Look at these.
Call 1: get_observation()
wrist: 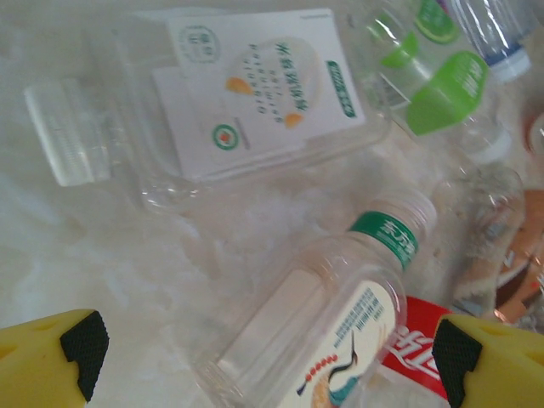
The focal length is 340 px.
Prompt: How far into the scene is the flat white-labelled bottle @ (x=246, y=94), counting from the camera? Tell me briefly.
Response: About 5.6 inches.

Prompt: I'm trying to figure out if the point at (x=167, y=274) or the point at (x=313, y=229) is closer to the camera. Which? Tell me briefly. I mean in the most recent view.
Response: I'd say the point at (x=167, y=274).

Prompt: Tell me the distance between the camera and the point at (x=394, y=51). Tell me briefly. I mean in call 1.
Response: Maybe 7.7 inches.

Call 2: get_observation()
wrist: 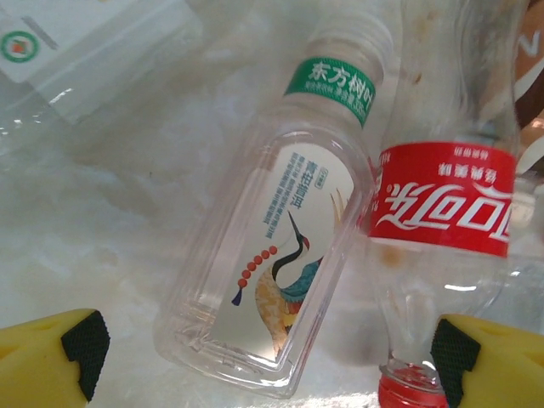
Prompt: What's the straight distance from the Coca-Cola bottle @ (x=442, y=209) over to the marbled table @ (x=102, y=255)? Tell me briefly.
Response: About 6.2 inches.

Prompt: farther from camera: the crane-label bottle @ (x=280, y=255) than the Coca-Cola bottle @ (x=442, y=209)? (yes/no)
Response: No.

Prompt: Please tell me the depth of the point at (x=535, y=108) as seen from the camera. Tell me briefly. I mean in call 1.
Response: Approximately 14.6 inches.

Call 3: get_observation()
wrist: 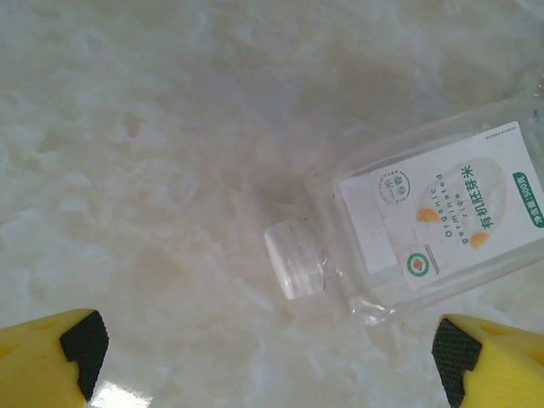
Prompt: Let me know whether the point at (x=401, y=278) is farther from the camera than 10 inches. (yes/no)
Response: No.

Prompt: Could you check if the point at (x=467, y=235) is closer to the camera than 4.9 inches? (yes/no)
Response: No.

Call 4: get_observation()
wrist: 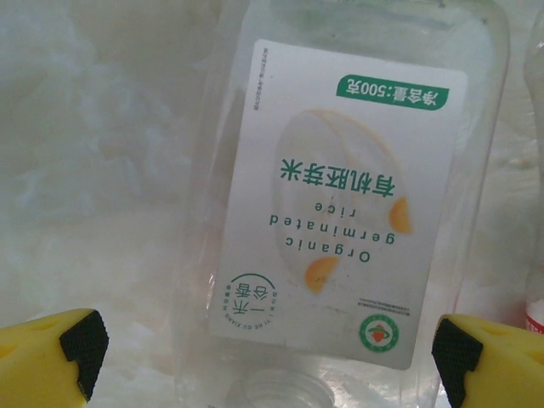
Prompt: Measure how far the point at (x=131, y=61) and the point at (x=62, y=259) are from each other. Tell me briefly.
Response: It's about 3.8 inches.

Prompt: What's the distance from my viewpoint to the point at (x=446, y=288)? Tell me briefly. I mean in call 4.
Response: It's about 5.8 inches away.

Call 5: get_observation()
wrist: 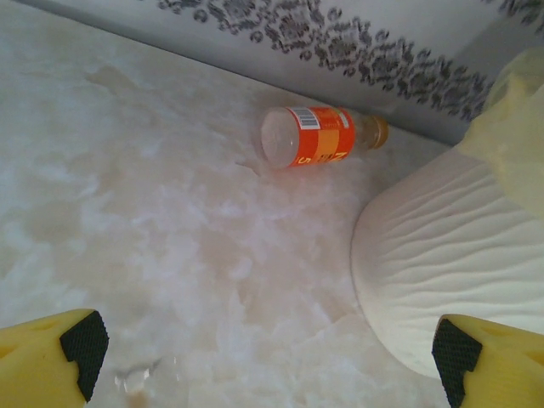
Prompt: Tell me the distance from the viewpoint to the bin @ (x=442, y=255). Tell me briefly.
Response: 9.6 inches from the camera.

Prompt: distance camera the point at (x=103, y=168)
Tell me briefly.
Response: Maybe 11.1 inches.

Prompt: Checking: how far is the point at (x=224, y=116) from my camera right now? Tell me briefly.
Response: The point at (x=224, y=116) sits about 13.8 inches away.

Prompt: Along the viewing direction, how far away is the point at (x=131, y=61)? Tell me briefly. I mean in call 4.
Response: It's 5.9 inches away.

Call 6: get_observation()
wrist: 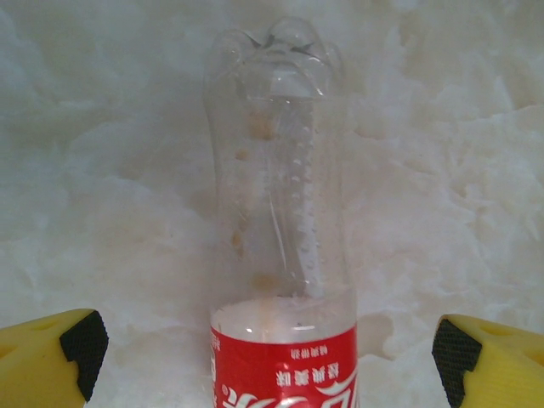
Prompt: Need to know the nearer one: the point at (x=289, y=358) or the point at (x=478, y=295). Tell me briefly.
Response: The point at (x=289, y=358) is closer to the camera.

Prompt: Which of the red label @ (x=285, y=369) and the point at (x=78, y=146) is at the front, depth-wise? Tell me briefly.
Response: the red label @ (x=285, y=369)

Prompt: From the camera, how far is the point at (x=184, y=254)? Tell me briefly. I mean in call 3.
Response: Approximately 7.8 inches.

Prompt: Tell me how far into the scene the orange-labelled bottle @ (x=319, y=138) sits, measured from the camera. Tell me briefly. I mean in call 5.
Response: The camera is 12.4 inches from the orange-labelled bottle @ (x=319, y=138).

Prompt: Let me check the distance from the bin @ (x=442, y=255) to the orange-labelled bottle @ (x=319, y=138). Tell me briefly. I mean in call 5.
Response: Approximately 5.8 inches.

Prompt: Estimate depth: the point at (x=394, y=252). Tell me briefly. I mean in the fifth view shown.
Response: Roughly 11.4 inches.

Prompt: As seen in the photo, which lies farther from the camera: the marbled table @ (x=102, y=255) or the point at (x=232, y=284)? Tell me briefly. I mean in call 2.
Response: The marbled table @ (x=102, y=255), by depth.

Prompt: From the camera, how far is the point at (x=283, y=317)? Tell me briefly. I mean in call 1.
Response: About 6.1 inches from the camera.

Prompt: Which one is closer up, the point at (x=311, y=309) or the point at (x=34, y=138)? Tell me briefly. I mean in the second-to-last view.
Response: The point at (x=34, y=138).

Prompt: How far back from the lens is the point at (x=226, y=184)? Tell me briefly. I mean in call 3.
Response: About 8.0 inches from the camera.

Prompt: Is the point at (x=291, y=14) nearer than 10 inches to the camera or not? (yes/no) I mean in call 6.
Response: Yes.

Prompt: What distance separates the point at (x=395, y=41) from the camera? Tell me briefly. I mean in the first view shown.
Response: It's 7.6 inches away.

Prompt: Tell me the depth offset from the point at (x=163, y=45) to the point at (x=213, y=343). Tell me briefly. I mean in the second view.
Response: I'd say -2.2 inches.

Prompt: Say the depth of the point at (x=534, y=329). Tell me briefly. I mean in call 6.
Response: That's 8.8 inches.

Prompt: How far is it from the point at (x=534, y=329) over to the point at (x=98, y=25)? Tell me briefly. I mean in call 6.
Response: Looks like 12.5 inches.

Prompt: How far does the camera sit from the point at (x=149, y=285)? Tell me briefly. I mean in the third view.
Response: Close to 7.6 inches.

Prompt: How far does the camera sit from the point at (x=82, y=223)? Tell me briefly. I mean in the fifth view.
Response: Approximately 10.3 inches.

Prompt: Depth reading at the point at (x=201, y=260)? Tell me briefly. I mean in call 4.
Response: I'd estimate 5.9 inches.

